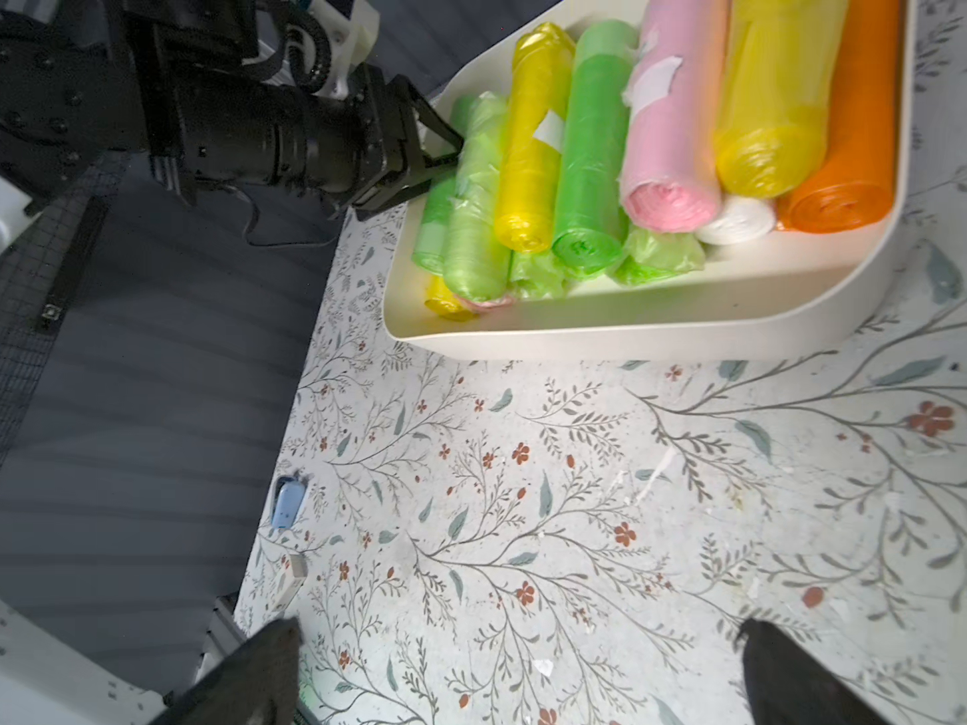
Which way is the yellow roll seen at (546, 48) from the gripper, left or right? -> It's right for the yellow roll seen at (546, 48).
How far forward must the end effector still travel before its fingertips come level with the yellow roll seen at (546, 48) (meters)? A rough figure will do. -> 0.33 m along the approach axis.
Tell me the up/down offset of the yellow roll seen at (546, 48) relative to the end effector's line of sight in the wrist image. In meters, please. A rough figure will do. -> Roughly 0.15 m up.
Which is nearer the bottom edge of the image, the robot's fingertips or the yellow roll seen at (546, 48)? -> The robot's fingertips are nearer the bottom of the image than the yellow roll seen at (546, 48).
